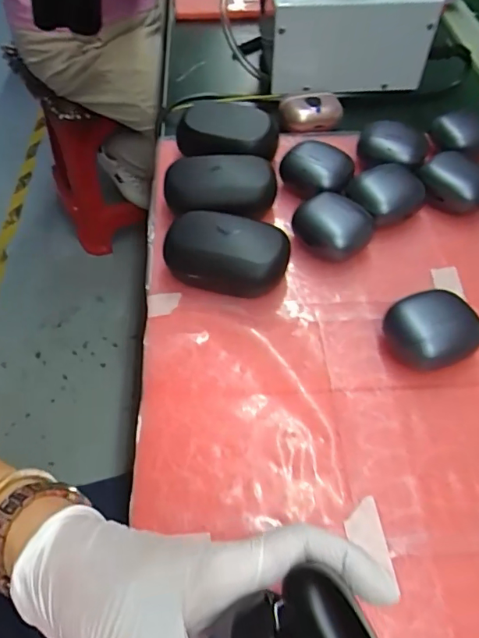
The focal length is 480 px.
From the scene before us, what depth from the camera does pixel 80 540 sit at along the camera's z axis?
0.658 feet

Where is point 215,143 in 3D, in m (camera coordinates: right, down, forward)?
(-0.019, -0.142, 0.388)

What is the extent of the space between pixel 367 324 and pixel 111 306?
0.989 meters

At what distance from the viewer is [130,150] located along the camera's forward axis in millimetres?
1139

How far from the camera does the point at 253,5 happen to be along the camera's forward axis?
616mm

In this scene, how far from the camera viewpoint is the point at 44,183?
1.418 metres

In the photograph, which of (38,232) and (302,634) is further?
(38,232)

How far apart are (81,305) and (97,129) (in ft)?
1.406

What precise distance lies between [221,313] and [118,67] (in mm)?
827

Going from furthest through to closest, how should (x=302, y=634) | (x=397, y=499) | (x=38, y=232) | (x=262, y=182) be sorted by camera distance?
(x=38, y=232), (x=262, y=182), (x=397, y=499), (x=302, y=634)

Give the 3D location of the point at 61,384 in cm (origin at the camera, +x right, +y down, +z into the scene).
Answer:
(-41.3, 15.1, 111.4)

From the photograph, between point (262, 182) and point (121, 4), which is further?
point (121, 4)

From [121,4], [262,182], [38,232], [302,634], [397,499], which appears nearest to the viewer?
[302,634]

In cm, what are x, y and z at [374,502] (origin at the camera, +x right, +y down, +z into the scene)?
(7.3, 9.9, 26.0)

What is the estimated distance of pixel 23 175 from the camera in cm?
150.4

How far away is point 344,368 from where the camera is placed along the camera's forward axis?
309 mm

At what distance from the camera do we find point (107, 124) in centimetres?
105.1

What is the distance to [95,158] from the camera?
1.179 meters

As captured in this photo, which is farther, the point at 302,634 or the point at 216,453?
the point at 216,453

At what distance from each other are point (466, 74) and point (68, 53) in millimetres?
739

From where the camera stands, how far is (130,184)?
1225 millimetres

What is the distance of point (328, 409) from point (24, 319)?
1.070 metres

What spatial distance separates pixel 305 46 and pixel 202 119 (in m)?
0.133
